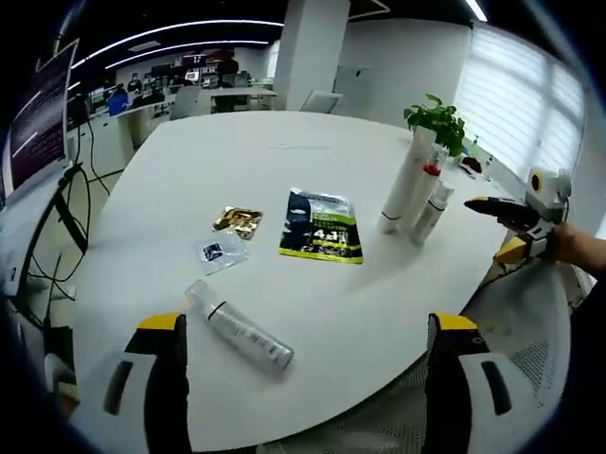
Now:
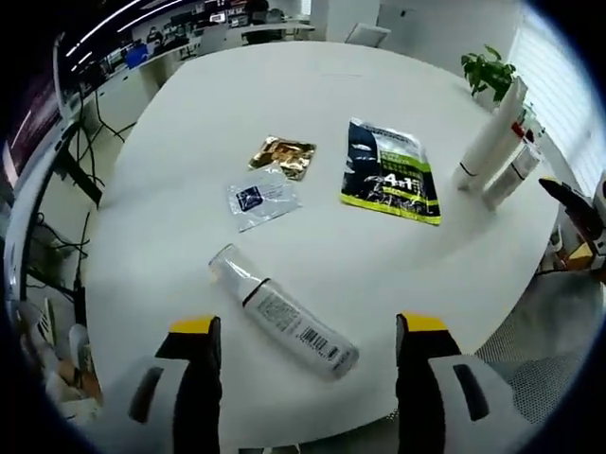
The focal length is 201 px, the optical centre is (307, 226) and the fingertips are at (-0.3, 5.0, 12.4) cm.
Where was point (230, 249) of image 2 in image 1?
[199, 283]
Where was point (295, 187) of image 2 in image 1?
[246, 245]
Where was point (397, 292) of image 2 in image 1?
[322, 316]
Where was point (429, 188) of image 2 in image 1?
[353, 237]
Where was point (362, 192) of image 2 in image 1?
[296, 245]
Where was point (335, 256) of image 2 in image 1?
[274, 291]
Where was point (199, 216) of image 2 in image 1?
[175, 262]
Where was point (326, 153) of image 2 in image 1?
[270, 218]
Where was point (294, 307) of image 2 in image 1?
[244, 320]
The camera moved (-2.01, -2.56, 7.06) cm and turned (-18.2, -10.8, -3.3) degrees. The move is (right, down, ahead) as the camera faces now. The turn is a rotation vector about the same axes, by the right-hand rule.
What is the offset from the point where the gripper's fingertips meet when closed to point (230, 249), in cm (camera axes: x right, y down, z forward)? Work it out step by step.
Same point in image 1: (199, 283)
Lens distortion: too large to triangulate
Depth by eye ≈ 14.3 cm
Right of the camera ≈ -5.8 cm
Down from the camera ≈ 1.7 cm
Offset = (right, down, depth) - fingertips = (-5.8, 1.7, 14.3) - (-0.3, 5.0, 12.4) = (-5.5, -3.3, 1.9) cm
Between the fingers? no
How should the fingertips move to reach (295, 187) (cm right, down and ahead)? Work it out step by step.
Same point in image 1: (246, 245)
Lens distortion: too large to triangulate
Depth by eye ≈ 20.3 cm
Right of the camera = (x - centre x) × depth / focal length = (295 - 307) × 20.3 / 201 = -1.2 cm
Down from the camera = (y - centre y) × depth / focal length = (187 - 226) × 20.3 / 201 = -3.9 cm
Offset = (right, down, depth) - fingertips = (-1.2, -3.9, 20.3) - (-0.3, 5.0, 12.4) = (-0.9, -8.9, 7.9) cm
Between the fingers? no
